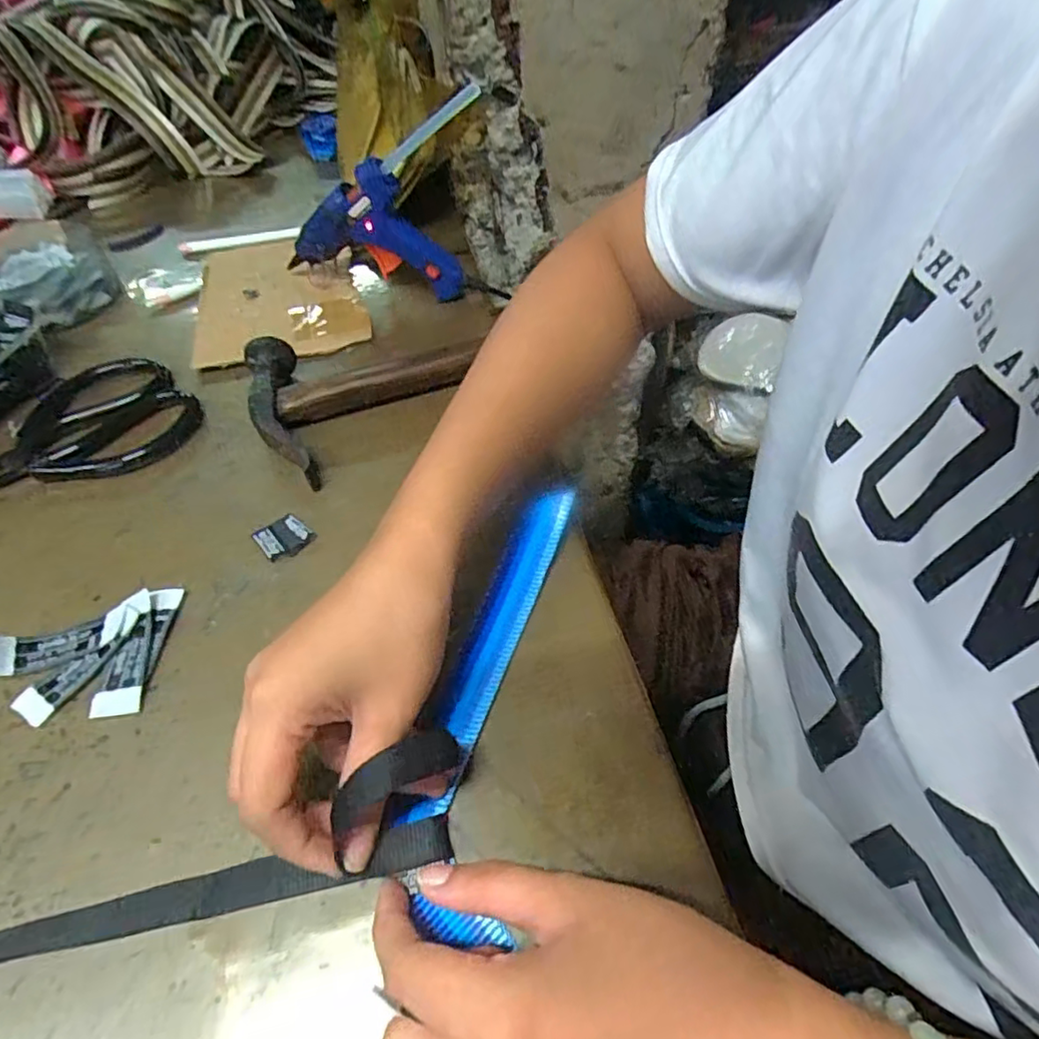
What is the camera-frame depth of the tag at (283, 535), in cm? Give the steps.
Edges: (263, 554), (311, 529)
Physical size across the view: about 3.0 cm
Size in the image = sqrt((311 - 263)^2 + (554 - 529)^2) = 54 px
Focal length: about 600 px
Depth = focal length * physical size / size in the image = 600 * 3.0 / 54 = 33.3 cm
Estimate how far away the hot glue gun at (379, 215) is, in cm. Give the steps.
Edges: (288, 268), (483, 88)
Physical size across the view: about 19.3 cm
Size in the image = sqrt((483 - 288)^2 + (268 - 88)^2) = 265 px
Depth = focal length * physical size / size in the image = 600 * 19.3 / 265 = 43.7 cm
